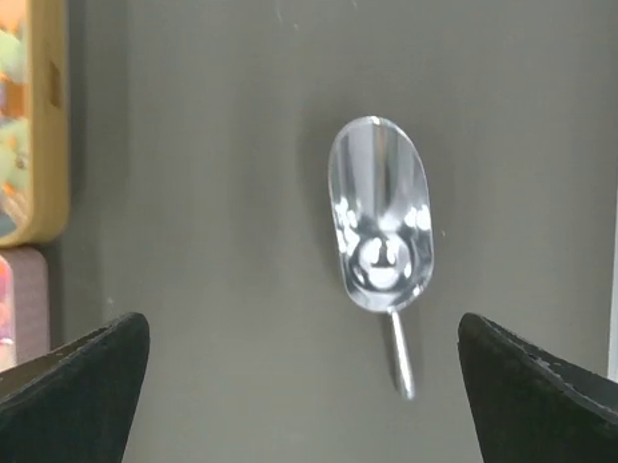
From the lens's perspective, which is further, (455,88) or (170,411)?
(455,88)

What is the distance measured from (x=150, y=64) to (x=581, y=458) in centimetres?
31.5

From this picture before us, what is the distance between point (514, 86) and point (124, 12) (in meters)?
0.260

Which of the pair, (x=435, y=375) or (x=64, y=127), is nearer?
(x=64, y=127)

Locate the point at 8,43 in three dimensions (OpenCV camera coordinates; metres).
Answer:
(-0.173, -0.109, 0.305)

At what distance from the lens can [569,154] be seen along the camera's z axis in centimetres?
36.9

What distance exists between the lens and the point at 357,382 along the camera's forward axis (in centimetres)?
34.5

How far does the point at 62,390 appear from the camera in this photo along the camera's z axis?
3.77 inches

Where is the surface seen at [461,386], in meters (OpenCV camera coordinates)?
(0.105, 0.107, 0.356)

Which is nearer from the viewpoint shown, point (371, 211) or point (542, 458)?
point (542, 458)

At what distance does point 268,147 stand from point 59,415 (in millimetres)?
258

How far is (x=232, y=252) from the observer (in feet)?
1.093

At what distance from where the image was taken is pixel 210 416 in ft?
1.085

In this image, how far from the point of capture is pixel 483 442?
124 mm

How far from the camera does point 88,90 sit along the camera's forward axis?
320mm

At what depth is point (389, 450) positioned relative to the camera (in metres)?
0.348
